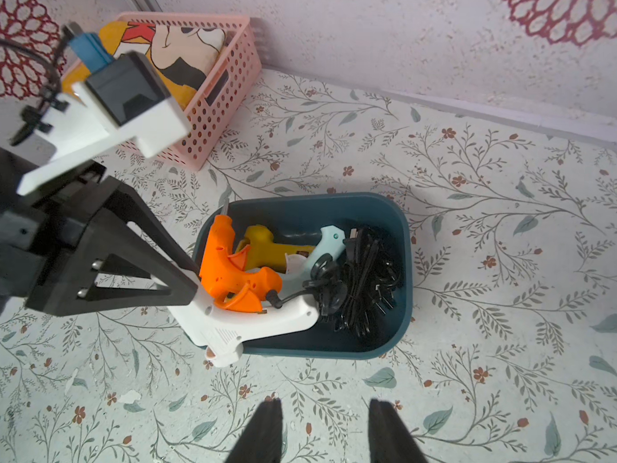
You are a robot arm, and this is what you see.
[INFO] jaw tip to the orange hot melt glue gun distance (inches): 8.0
